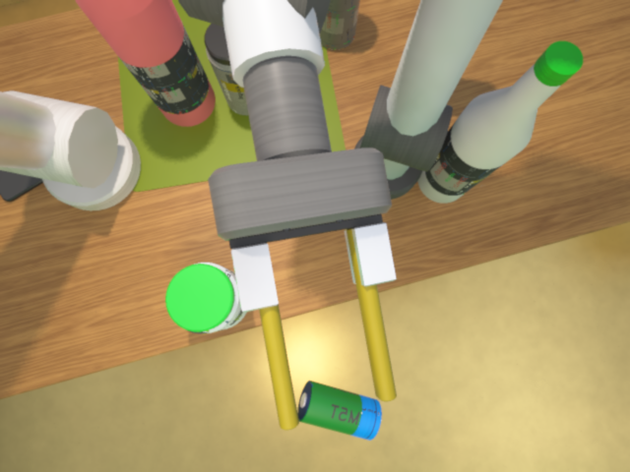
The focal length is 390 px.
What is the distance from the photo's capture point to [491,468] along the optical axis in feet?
4.224

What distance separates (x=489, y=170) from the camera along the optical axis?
0.460 metres

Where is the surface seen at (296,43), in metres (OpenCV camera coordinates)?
(-0.011, -0.116, 0.237)

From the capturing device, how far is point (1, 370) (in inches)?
21.87

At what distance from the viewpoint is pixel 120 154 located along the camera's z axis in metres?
0.574

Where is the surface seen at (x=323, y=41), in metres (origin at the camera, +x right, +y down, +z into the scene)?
(0.013, -0.311, 0.630)

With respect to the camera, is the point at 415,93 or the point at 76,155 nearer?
the point at 415,93

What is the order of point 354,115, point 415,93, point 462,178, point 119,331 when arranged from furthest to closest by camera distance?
point 354,115, point 119,331, point 462,178, point 415,93

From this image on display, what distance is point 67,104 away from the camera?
1.569 ft

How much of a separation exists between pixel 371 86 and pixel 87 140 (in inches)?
16.54

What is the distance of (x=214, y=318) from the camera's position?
0.459 metres

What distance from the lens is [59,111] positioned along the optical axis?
1.520 ft

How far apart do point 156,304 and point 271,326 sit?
387 millimetres

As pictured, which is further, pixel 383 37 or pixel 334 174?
pixel 383 37

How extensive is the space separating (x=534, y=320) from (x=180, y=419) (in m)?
1.255

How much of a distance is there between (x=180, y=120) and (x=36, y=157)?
21.1 centimetres

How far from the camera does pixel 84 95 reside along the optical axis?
631 millimetres
